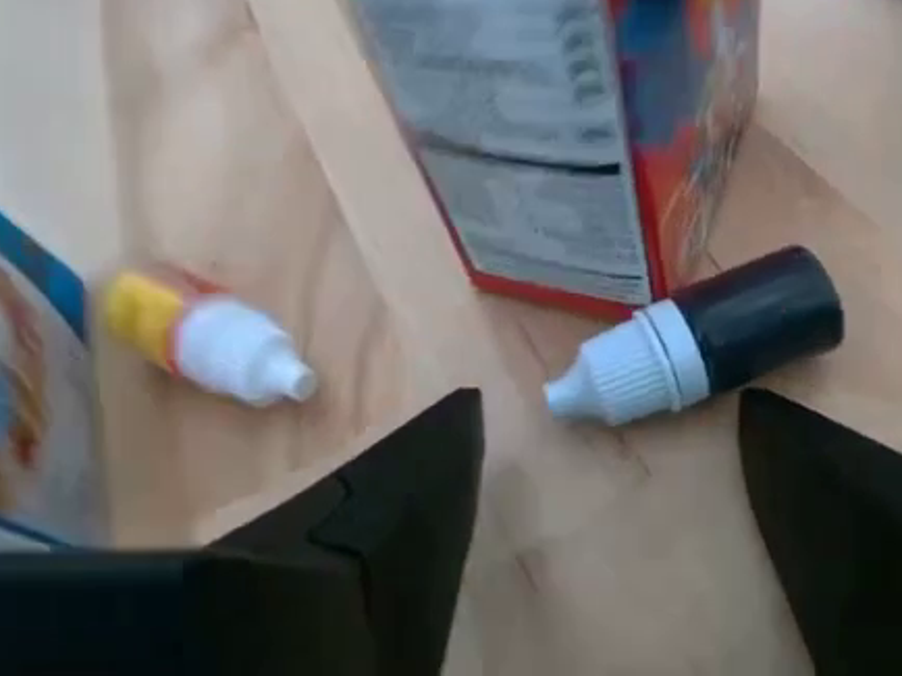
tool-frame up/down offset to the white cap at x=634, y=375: up: 0.012 m
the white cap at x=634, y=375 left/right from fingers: right: 0.002 m
